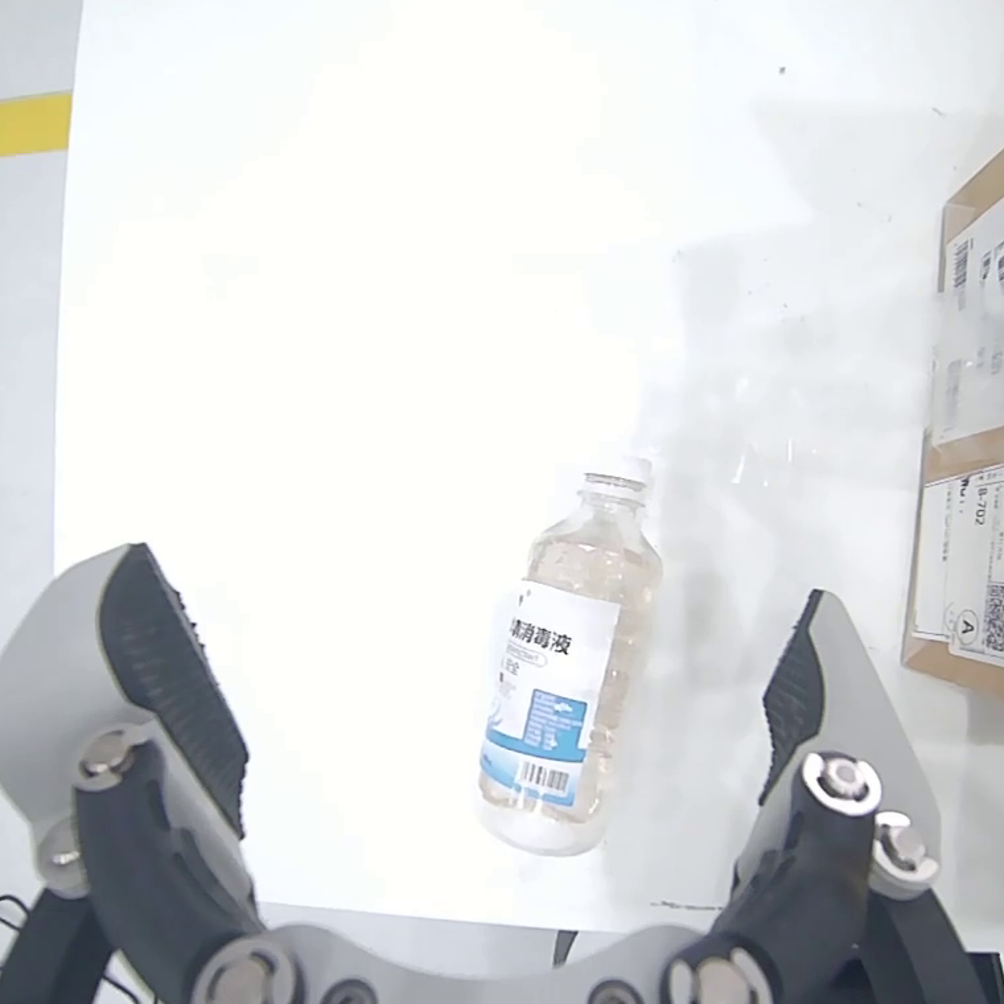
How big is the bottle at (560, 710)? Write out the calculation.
Actual size ≈ 17.7 cm
Edges: (528, 849), (618, 462)
Apparent size = √((618 - 528)² + (849 - 462)²) = 397 px
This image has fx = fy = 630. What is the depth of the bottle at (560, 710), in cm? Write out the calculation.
Distance from the camera = focal length · actual size / apparent size = 630 · 17.7 / 397 = 28.1 cm
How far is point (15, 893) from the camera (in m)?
1.019
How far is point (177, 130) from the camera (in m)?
0.350
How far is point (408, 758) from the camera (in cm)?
34.7
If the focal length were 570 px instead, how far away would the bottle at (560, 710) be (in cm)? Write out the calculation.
Distance from the camera = focal length · actual size / apparent size = 570 · 17.7 / 397 = 25.4 cm
